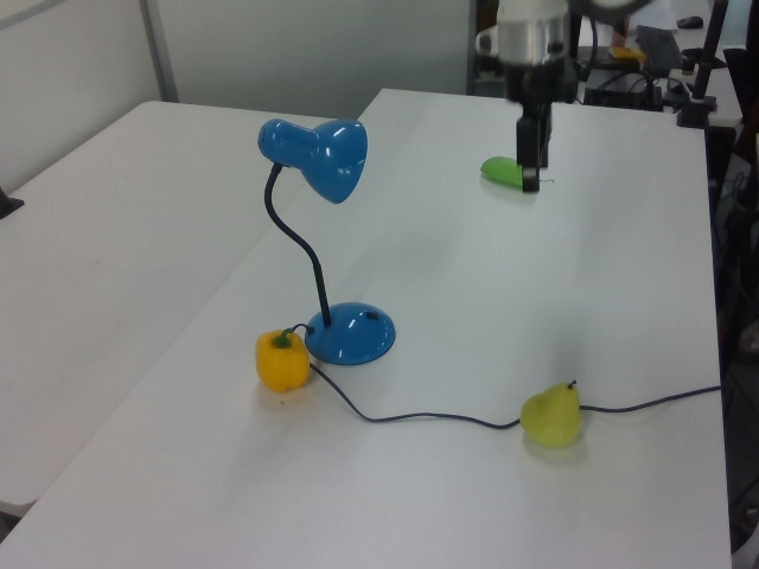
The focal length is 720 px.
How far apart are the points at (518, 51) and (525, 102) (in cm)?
6.5
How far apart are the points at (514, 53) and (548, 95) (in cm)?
6.9
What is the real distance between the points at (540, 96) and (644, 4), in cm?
17.5
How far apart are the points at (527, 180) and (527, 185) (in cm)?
0.7
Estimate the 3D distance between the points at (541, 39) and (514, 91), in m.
0.074
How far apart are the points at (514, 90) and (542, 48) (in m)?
0.065
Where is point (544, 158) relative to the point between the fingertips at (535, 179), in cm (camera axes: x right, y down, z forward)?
1.9, -3.4, 2.6
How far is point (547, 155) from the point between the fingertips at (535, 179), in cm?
4.9
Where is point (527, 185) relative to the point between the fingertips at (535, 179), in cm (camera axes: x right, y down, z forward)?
-2.2, 1.5, -5.0
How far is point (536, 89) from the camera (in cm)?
90.1
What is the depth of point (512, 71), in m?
0.906
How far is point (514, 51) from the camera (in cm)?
88.3
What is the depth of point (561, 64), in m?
0.902
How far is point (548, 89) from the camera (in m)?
0.902
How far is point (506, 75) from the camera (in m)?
0.920
